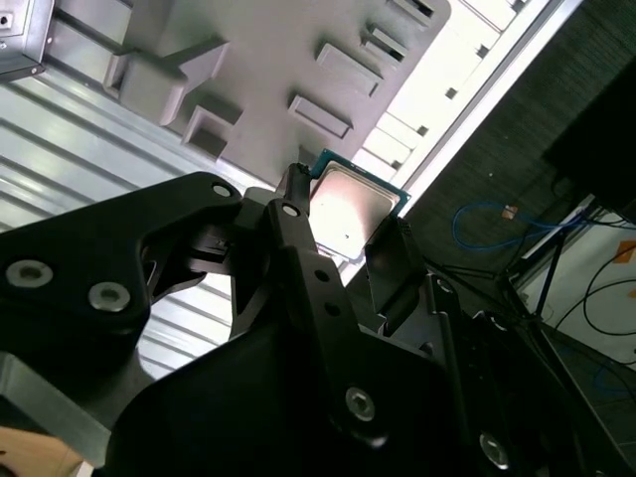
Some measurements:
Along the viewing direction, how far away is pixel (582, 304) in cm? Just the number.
138.5
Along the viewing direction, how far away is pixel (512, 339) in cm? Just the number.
11.1
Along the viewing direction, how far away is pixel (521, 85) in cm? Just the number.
113.0
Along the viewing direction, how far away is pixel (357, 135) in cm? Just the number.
35.7
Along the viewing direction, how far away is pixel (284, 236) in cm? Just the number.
10.0
